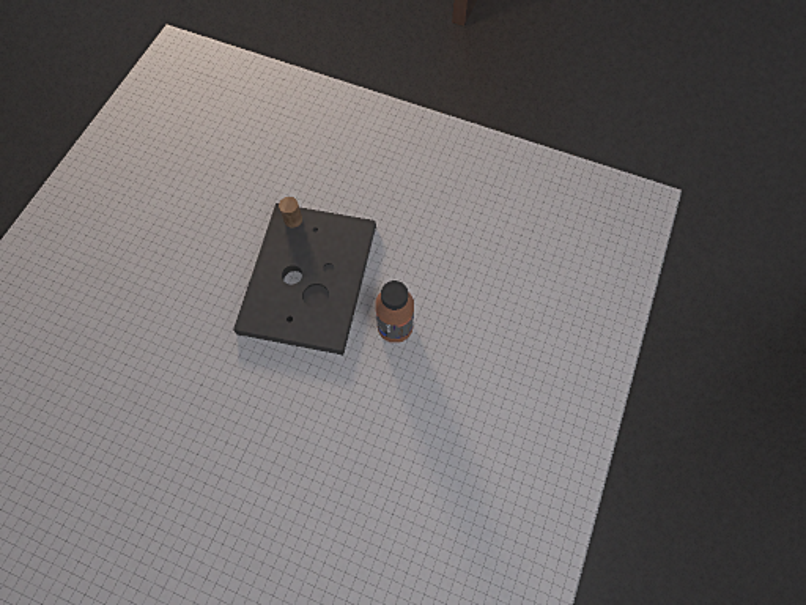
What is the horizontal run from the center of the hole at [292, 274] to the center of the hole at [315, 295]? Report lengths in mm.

43

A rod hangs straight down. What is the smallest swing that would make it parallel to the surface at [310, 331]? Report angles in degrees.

90

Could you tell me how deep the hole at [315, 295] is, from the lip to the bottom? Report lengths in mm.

5

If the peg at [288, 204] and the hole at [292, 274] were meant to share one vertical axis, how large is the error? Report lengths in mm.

81

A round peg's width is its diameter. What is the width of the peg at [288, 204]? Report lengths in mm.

24

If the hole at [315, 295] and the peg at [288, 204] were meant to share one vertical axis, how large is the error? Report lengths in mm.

115

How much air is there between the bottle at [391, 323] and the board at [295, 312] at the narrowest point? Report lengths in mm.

31

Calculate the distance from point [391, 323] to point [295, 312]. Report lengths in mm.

132

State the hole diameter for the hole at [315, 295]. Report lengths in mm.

33

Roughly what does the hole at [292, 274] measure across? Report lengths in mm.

26

